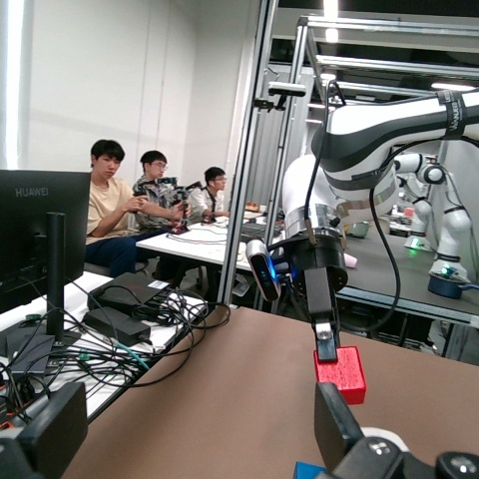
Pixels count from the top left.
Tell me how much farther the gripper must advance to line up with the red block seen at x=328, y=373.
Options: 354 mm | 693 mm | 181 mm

354 mm

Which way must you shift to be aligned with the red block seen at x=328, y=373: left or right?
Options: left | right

right

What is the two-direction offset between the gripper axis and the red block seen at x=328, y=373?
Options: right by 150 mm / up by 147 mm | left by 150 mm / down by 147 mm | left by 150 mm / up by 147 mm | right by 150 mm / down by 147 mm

right by 150 mm / down by 147 mm

